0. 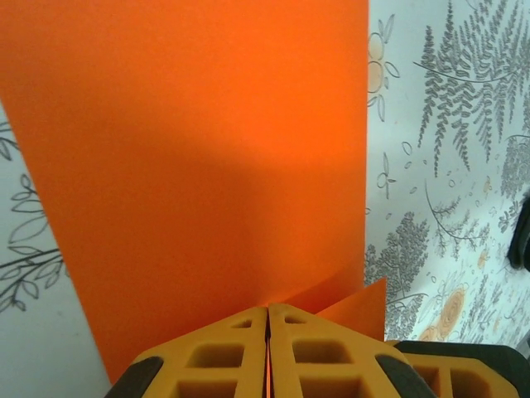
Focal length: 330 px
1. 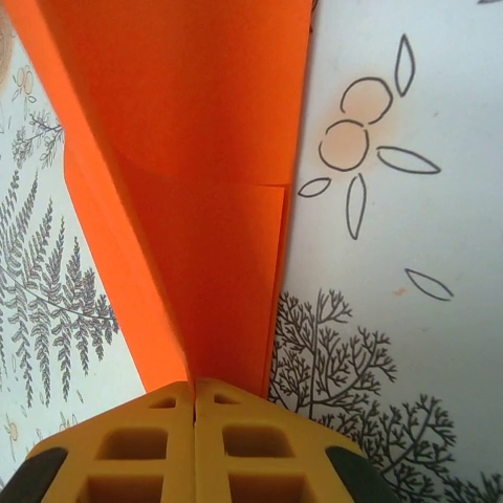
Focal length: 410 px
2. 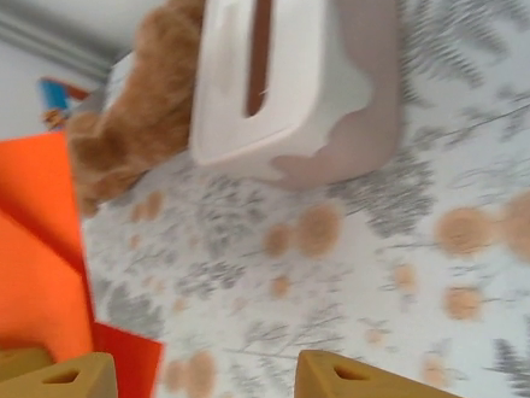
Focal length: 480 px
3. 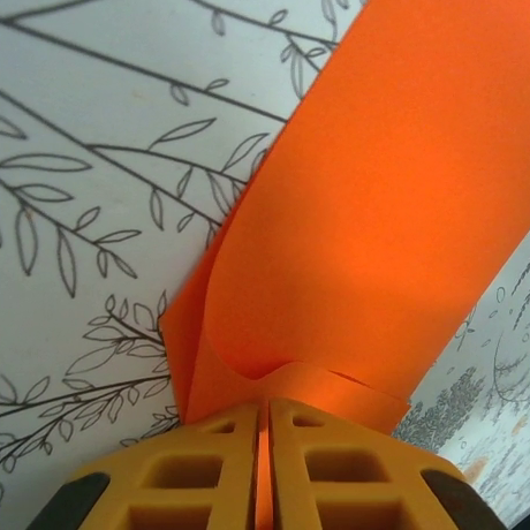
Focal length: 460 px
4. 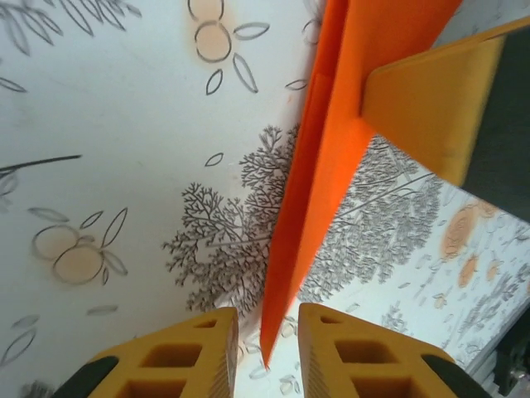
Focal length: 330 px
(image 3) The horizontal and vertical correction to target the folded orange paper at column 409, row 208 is 0.030 metres right and 0.040 metres up.
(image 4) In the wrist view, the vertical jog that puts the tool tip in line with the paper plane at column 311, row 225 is 0.018 metres up.
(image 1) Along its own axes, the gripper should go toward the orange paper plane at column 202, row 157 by 0.001 metres right and 0.051 metres up.
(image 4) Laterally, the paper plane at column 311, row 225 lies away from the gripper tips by 0.014 metres right.
